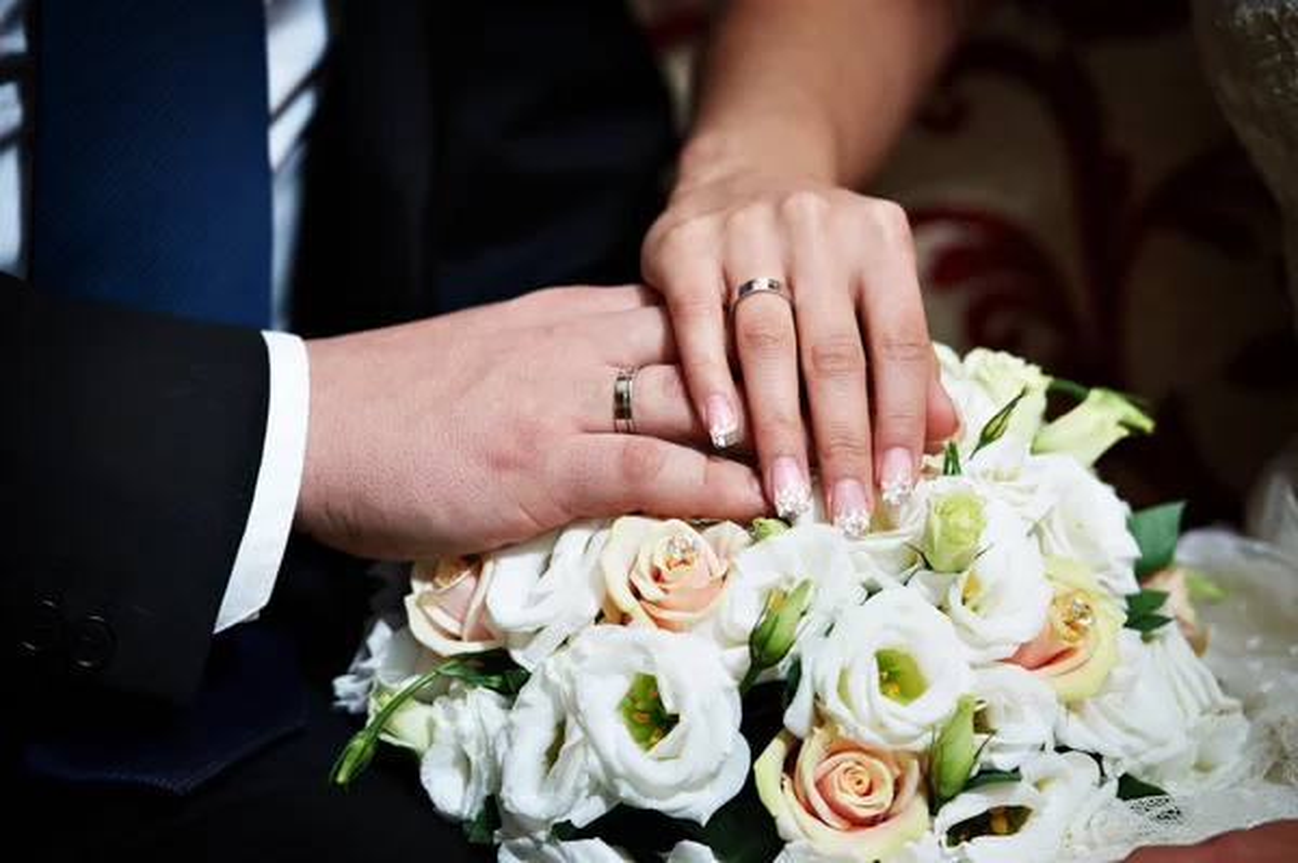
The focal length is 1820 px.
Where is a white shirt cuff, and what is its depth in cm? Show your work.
Position in the image: (271, 483)
Opposite edges: (245, 619), (299, 338)
Span in the image = sqrt((299 - 245)**2 + (619 - 338)**2) = 286 px
Real span ~ 8.9 cm
Distance from the camera = focal length * real span / span in the image = 1820 * 8.9 / 286 = 56.6 cm
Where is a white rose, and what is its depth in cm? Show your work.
Position in the image: (883, 673)
Opposite edges: (786, 714), (959, 641)
Span in the image = sqrt((959 - 786)**2 + (714 - 641)**2) = 188 px
Real span ~ 4.9 cm
Distance from the camera = focal length * real span / span in the image = 1820 * 4.9 / 188 = 47.4 cm
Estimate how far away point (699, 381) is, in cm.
54.0
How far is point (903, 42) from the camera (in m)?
0.70
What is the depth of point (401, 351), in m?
0.58
